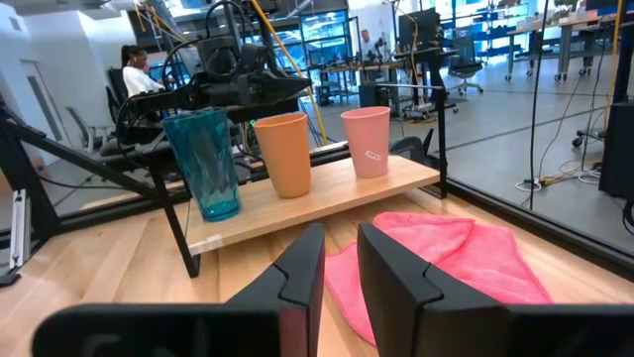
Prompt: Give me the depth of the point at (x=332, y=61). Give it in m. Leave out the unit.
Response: 5.07

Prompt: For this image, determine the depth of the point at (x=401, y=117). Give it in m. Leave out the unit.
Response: 4.42

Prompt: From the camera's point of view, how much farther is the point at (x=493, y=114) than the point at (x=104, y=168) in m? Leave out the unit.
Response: 3.39

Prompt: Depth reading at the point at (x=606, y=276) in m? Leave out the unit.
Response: 0.32

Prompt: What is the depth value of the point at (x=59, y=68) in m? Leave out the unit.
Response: 4.39

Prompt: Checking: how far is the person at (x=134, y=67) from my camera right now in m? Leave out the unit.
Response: 3.19

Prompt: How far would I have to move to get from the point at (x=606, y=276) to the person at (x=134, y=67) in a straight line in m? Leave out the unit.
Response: 3.77

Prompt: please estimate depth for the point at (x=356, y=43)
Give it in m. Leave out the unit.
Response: 5.01

